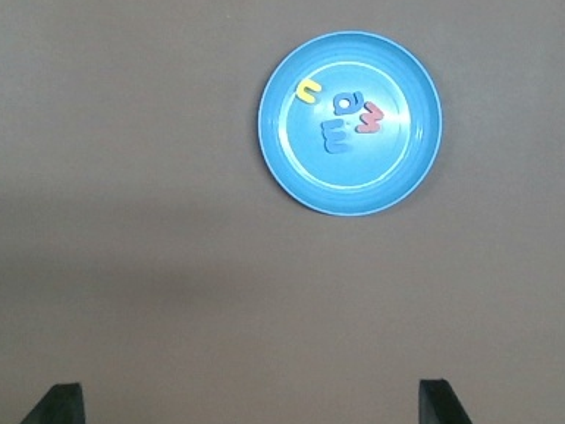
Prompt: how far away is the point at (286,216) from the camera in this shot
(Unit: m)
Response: about 0.640 metres

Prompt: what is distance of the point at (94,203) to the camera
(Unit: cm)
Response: about 63.9 centimetres

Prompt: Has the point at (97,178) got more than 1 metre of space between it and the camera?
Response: no

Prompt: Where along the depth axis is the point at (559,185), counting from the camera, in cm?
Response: about 63.5 centimetres

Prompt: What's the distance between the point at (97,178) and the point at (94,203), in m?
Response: about 0.028 metres

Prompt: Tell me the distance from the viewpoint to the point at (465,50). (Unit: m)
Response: about 0.617 metres

